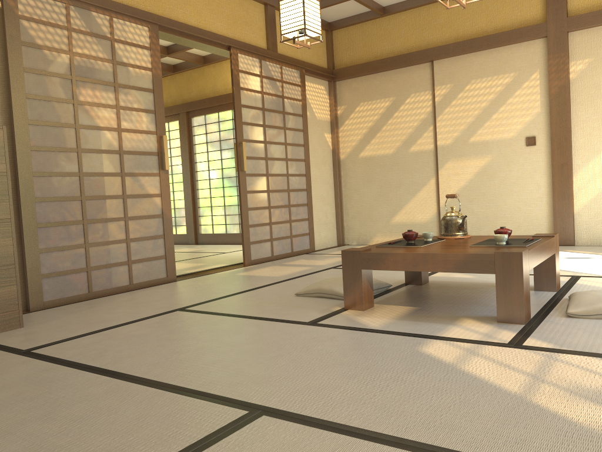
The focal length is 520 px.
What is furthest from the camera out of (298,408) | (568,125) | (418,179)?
(418,179)

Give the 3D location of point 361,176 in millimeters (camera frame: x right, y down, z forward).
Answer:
(808, -658, 6989)

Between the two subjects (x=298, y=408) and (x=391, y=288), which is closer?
(x=298, y=408)

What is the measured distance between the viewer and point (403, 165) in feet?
21.7

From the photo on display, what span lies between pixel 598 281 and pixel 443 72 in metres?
3.53

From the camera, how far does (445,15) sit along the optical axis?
614 centimetres

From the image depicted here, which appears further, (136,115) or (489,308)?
(136,115)

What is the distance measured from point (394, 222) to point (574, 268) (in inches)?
114

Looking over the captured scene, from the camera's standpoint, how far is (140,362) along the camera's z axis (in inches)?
88.6

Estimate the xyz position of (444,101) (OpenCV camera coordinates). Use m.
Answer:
(1.71, -1.49, 6.24)

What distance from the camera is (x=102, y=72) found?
13.5 ft

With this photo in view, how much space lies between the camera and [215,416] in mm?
1632

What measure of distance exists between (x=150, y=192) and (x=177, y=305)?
1347mm

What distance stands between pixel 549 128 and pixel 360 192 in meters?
2.41

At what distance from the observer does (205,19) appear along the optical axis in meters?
5.19

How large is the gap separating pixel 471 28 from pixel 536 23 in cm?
70

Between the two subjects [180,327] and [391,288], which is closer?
[180,327]

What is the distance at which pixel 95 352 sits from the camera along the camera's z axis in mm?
2451

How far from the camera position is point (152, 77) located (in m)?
4.51

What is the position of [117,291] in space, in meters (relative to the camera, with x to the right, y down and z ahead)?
(-1.47, 0.53, 4.18)

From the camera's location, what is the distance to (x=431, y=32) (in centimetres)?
626

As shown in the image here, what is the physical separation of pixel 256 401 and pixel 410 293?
1.89 m

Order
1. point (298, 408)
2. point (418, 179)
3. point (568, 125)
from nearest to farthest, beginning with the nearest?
point (298, 408) → point (568, 125) → point (418, 179)
